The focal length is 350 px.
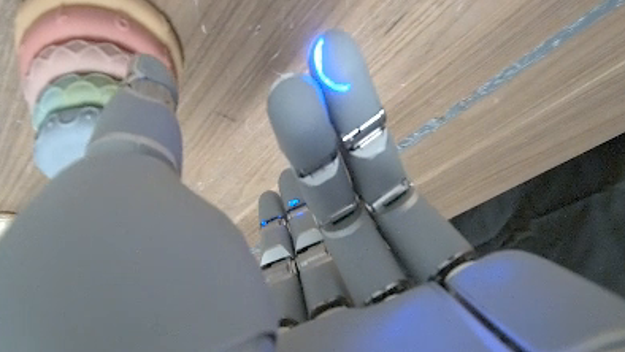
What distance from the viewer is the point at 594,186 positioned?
1.720 feet

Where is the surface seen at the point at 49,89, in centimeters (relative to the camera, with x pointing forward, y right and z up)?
(16.7, -12.7, 3.8)

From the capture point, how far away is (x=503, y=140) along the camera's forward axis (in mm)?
441

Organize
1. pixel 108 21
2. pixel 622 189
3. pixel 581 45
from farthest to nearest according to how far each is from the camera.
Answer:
pixel 622 189
pixel 581 45
pixel 108 21

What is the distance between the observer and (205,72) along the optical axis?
0.260 meters

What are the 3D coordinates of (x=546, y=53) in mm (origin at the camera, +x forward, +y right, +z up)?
(339, 202, 96)

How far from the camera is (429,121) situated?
0.377m

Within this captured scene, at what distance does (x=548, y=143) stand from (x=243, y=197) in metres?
0.384

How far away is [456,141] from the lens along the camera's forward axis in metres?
0.419

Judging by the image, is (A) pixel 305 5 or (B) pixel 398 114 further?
(B) pixel 398 114

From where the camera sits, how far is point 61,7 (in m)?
0.181

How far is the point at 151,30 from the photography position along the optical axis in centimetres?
20.2

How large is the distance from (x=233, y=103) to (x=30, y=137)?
0.520 ft

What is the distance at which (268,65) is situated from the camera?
0.270 meters

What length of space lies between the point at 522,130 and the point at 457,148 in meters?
0.074

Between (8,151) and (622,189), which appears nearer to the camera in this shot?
(8,151)

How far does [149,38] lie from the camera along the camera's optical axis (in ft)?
0.647

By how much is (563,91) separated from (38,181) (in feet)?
1.686

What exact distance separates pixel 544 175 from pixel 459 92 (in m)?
0.311

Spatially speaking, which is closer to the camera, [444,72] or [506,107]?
[444,72]

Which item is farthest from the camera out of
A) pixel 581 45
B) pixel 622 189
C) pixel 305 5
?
pixel 622 189

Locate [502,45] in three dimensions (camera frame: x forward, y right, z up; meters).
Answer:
(0.317, 0.154, 0.096)

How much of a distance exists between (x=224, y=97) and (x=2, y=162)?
0.191m
